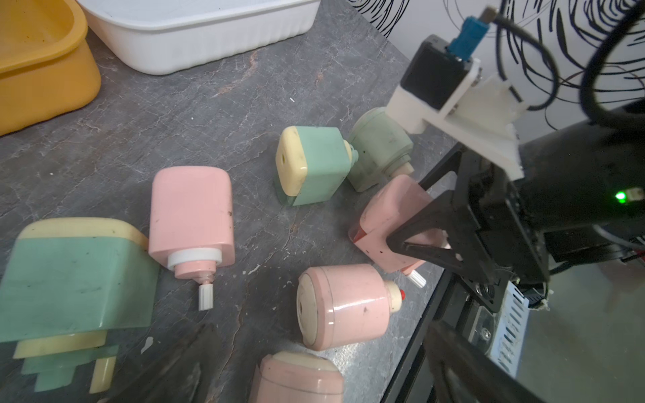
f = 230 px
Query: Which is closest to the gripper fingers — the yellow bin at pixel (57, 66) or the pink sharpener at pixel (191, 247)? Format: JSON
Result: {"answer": "pink sharpener"}
